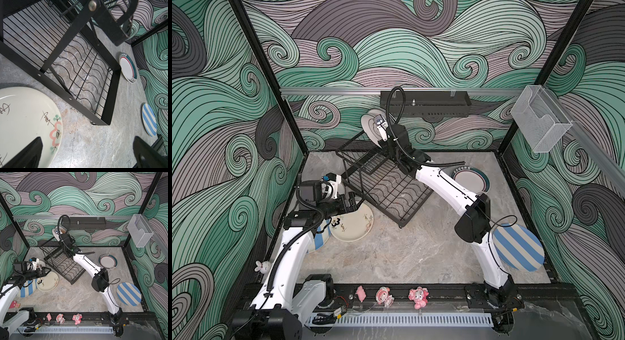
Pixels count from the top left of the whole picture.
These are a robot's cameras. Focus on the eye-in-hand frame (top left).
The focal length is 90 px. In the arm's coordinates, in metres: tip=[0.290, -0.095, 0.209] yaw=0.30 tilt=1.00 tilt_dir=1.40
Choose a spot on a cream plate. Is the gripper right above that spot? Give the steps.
Cream plate: pixel (6, 123)
Where the gripper would land: (42, 132)
Error right in the picture ≈ -0.077 m
Error up in the picture ≈ 0.020 m
Picture right, in the arm's axes = (cos(yaw), sin(yaw)) = (cos(0.30), sin(0.30)) = (0.955, 0.296)
Picture up, in the arm's axes = (-sin(yaw), cos(yaw)) = (-0.296, 0.955)
Move = error right × picture right + error up × picture up = -0.077 × (0.955, 0.296) + 0.020 × (-0.296, 0.955) = (-0.079, -0.004) m
New position = tip + move = (0.290, -0.095) + (-0.079, -0.004) = (0.211, -0.099) m
Distance to move = √((-0.079)² + (-0.004)²) = 0.079 m
Lined up (within 0.02 m)? 0.079 ≥ 0.02, so no
